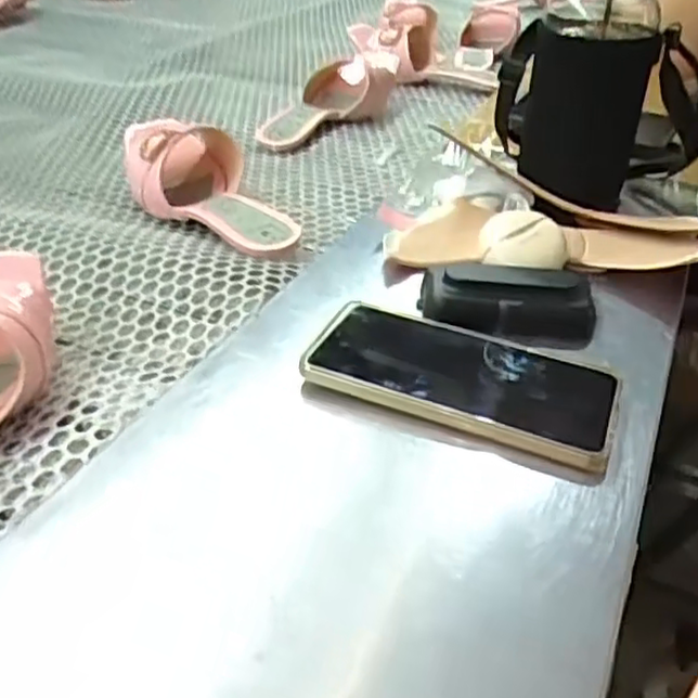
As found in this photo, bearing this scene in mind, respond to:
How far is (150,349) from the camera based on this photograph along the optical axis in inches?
18.71

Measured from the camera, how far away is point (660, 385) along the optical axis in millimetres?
424

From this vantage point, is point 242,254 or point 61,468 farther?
point 242,254

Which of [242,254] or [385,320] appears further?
[242,254]

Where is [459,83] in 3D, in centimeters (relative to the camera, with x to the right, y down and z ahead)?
(14.6, -35.3, 98.8)

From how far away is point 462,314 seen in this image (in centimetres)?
46.2

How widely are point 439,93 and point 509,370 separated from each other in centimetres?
65.2

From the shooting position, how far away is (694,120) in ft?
1.94

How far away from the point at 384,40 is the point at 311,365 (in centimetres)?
69.2

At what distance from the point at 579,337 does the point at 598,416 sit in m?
0.09

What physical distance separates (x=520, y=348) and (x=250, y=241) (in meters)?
0.23

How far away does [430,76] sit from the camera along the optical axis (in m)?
0.98

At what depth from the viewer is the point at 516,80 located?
62.2 cm

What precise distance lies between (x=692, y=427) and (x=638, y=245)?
1196 millimetres

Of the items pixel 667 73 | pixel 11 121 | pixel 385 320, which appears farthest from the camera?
pixel 11 121

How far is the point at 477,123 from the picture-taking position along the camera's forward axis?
0.77 metres

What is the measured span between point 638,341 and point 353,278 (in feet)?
0.63

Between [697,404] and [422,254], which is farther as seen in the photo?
[697,404]

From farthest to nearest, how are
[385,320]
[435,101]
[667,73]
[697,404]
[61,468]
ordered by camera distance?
[697,404], [435,101], [667,73], [385,320], [61,468]

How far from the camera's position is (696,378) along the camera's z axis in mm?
1627

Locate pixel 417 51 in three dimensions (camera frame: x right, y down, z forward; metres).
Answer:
(0.092, -0.398, 0.993)

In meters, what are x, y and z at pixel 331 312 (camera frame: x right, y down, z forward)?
(-0.012, -0.023, 0.478)

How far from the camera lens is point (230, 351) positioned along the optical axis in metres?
0.44
